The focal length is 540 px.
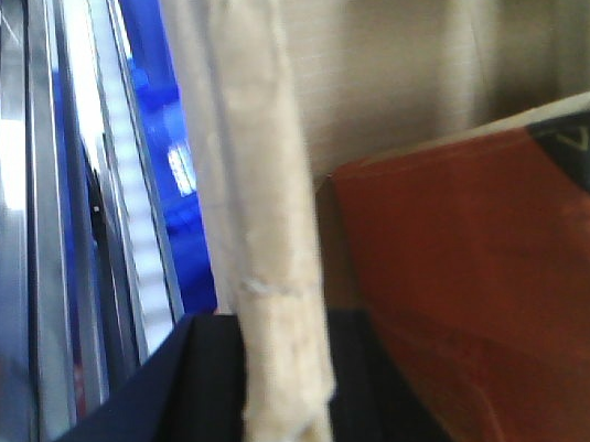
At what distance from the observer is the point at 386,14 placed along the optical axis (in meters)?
0.28

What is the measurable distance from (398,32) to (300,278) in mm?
238

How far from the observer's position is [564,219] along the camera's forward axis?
141 mm

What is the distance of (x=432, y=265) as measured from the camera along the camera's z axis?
0.698 ft

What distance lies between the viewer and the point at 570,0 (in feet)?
1.01

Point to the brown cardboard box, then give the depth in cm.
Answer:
(387, 74), 28.4 cm

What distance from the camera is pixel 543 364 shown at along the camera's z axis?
177 millimetres

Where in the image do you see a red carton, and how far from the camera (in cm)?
[486,304], 19.1 cm

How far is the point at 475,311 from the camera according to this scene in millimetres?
199

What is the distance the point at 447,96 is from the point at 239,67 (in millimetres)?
236

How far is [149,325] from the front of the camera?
0.45 meters

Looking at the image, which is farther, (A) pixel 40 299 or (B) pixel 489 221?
(A) pixel 40 299

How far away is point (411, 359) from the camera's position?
0.26 m

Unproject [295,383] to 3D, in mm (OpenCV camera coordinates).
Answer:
(0, 23, 79)

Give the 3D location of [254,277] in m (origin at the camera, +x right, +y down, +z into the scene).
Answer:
(-0.006, 0.008, 0.081)

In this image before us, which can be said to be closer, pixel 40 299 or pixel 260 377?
pixel 260 377

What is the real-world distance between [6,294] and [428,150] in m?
0.36

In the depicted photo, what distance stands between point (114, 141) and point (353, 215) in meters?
0.34

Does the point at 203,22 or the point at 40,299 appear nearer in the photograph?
the point at 203,22
